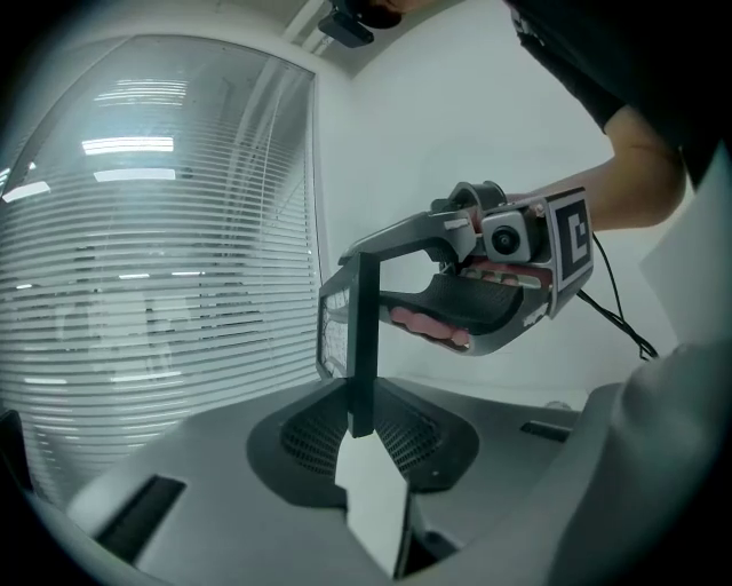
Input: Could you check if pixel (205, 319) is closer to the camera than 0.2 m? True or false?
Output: False.
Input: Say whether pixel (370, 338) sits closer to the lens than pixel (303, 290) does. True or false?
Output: True.
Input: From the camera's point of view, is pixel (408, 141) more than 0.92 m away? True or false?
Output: False.
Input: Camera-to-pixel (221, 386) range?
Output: Pixel (221, 386) sits about 0.295 m away.
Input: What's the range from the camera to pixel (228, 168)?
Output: Roughly 0.338 m.
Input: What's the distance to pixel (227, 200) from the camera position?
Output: Roughly 0.340 m from the viewpoint.
